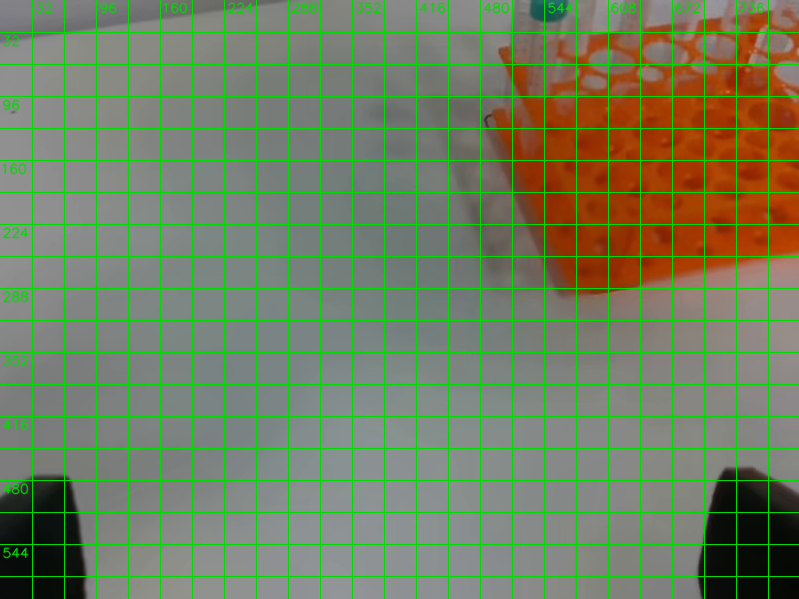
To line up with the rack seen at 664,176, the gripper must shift right.
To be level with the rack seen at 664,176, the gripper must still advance 0.348 m.
